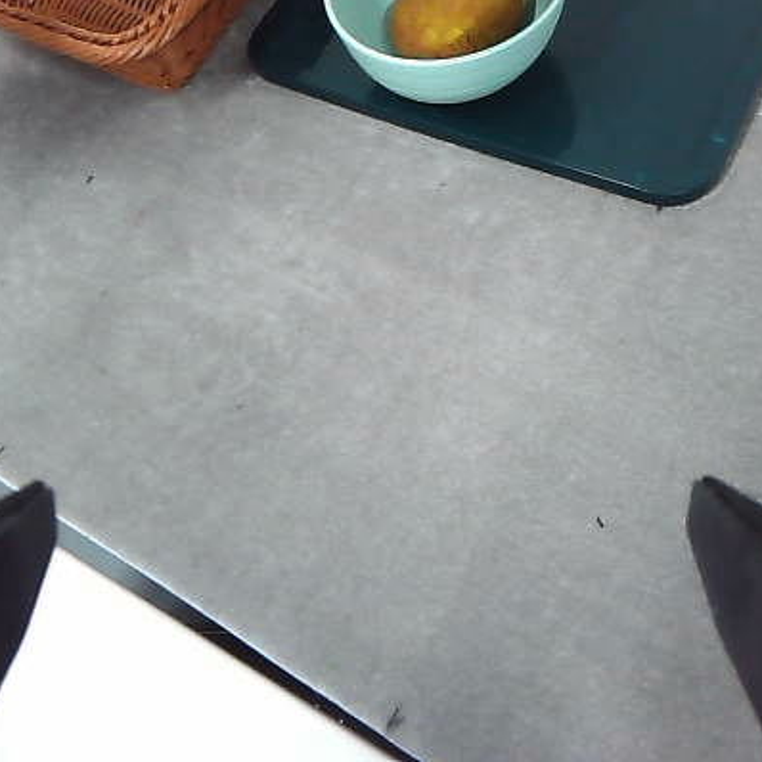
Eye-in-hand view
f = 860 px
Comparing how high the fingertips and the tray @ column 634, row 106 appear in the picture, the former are lower.
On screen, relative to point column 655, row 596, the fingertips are higher.
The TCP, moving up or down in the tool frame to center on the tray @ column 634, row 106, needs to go 0.3 inches up.
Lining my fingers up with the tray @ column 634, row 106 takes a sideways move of 5.1 inches to the right.
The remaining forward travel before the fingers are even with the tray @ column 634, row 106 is 12.9 inches.
